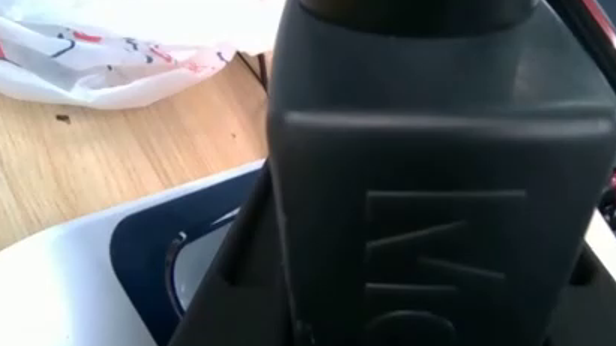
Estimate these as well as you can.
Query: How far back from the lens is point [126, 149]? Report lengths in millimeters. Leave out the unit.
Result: 228
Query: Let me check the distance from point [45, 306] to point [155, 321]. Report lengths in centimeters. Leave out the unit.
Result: 2.1
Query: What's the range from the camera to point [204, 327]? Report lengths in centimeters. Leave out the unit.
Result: 7.5
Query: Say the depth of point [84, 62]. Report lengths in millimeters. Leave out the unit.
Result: 194
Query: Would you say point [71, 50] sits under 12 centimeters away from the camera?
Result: No.
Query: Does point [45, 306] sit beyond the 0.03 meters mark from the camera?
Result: Yes.
